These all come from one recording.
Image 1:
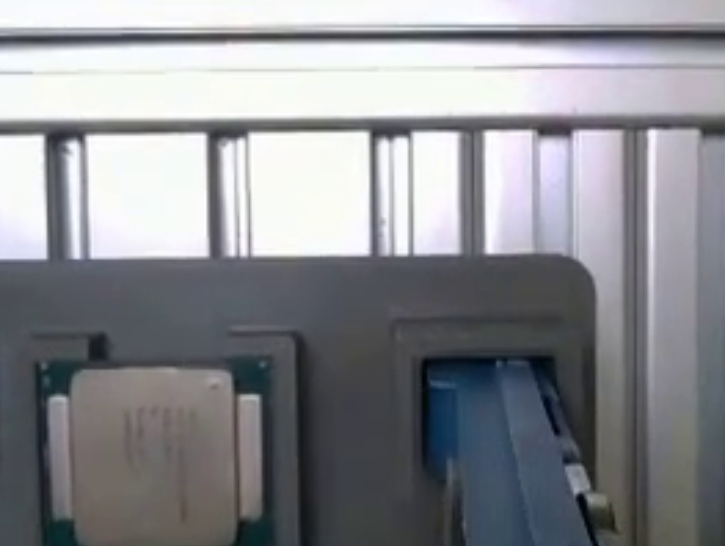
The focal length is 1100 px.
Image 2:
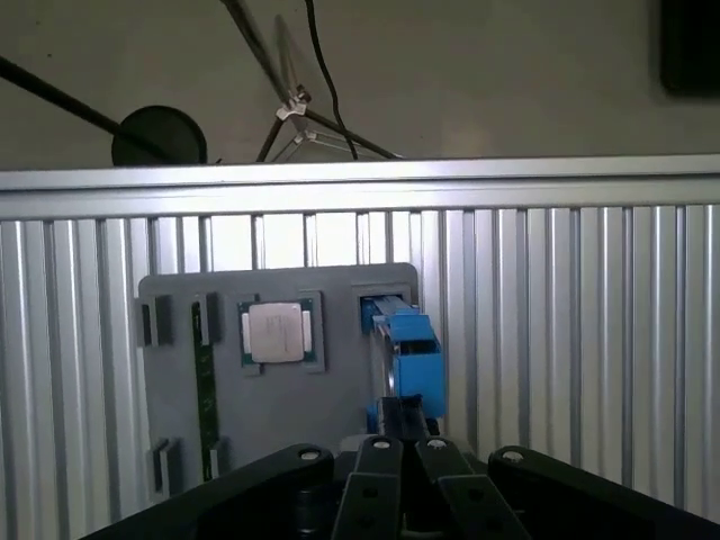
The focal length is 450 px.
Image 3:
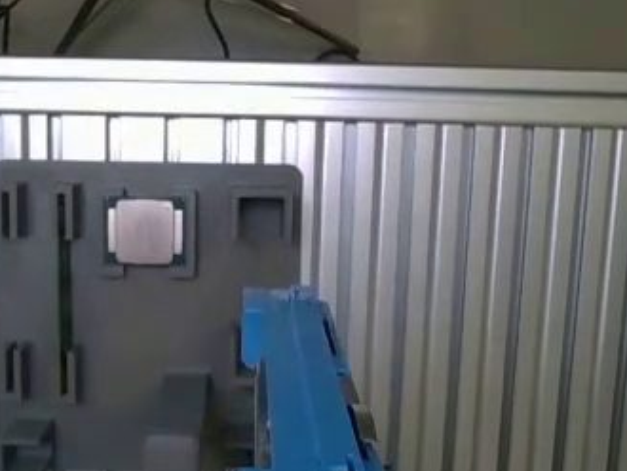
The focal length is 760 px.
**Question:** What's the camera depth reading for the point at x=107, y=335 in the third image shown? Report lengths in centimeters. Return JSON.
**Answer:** {"value_cm": 49.5}

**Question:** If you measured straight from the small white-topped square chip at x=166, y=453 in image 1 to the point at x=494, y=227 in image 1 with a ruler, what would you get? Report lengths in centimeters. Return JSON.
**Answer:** {"value_cm": 9.5}

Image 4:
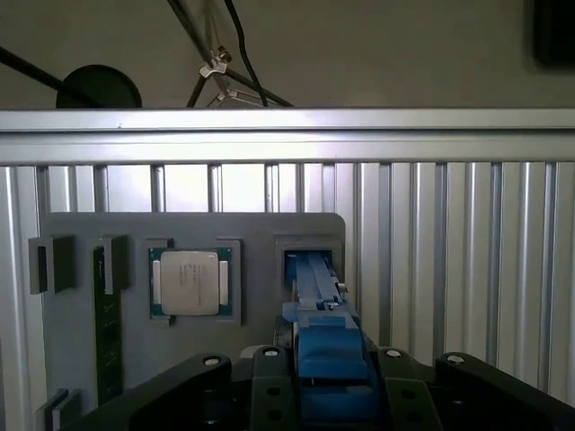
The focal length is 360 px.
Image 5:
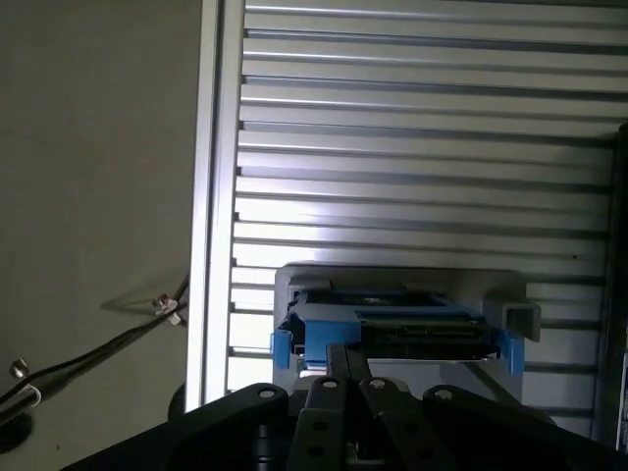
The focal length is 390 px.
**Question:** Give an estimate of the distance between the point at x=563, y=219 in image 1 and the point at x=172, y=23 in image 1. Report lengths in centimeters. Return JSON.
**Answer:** {"value_cm": 10.7}

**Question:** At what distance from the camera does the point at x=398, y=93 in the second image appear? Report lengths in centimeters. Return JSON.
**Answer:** {"value_cm": 114.0}

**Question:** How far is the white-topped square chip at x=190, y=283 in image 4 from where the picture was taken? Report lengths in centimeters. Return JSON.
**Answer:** {"value_cm": 22.5}

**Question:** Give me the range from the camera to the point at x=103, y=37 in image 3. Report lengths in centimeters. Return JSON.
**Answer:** {"value_cm": 118.8}

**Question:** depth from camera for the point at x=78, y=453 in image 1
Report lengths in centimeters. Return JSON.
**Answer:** {"value_cm": 23.5}

